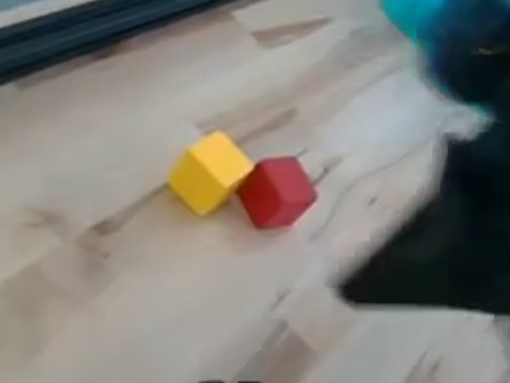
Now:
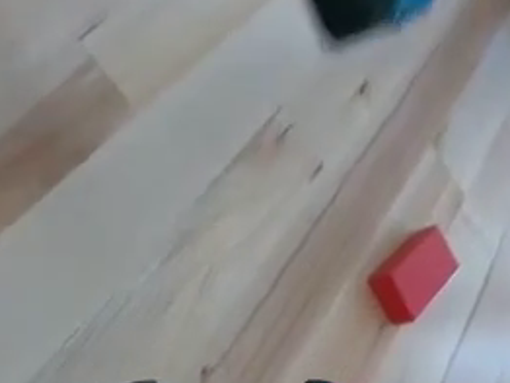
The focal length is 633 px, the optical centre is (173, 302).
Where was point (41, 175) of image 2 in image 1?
out of view
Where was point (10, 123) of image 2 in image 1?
[231, 377]
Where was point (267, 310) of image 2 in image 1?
out of view
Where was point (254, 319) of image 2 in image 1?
out of view
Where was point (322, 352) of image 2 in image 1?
out of view
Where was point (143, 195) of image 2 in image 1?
out of view
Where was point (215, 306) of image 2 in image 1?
out of view
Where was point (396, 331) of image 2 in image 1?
out of view
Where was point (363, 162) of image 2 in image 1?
out of view
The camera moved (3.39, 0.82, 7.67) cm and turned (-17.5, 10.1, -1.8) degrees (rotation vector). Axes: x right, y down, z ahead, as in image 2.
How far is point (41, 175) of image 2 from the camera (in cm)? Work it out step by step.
Same point in image 1: out of view, so can't triangulate
Estimated depth ≈ 23.9 cm
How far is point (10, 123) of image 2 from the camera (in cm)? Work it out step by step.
Same point in image 1: (231, 377)
Lens distortion: small
Without the rotation = (231, 377) rotated by (17.5, -10.1, 1.8) degrees = (119, 181)
Shift in x = 119 − 10 = 109 px
Pixels from centre = 119 − 173 = -54 px
Depth = (focal length × move right − pixels from centre × move ahead) ÷ shift = (633 × 3.39 − (-54) × 7.67) ÷ 109 = (2145.87 − (-414.18)) ÷ 109 = 2560.05 ÷ 109 = 23.5 cm
